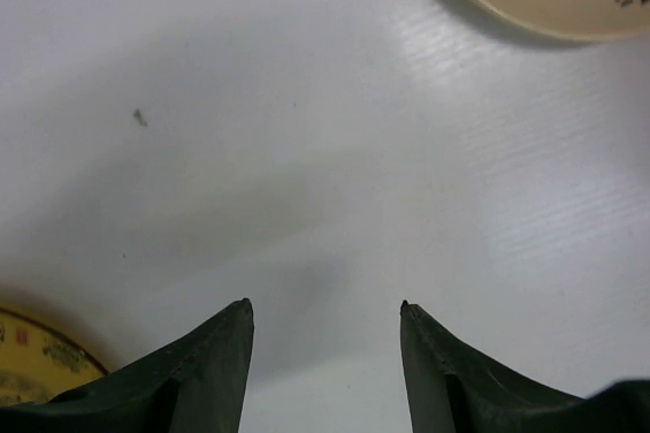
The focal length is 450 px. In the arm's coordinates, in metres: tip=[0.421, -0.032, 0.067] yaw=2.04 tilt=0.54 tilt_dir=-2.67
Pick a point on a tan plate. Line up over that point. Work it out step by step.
Tan plate: pixel (566, 8)
Where the gripper would land: (331, 256)
Gap right in the picture ≈ 0.085 m
Gap up in the picture ≈ 0.097 m
Picture right, in the arm's axes = (cos(yaw), sin(yaw)) = (cos(2.04), sin(2.04)) = (-0.452, 0.892)
Picture up, in the arm's axes = (-sin(yaw), cos(yaw)) = (-0.892, -0.452)
Move = gap right × picture right + gap up × picture up = 0.085 × (-0.452, 0.892) + 0.097 × (-0.892, -0.452) = (-0.125, 0.032) m
New position = tip + move = (0.421, -0.032) + (-0.125, 0.032) = (0.296, 0.000) m
Length of the move = √((-0.125)² + 0.032²) = 0.129 m
Lined up already (within 0.02 m)? 0.129 ≥ 0.02, so no
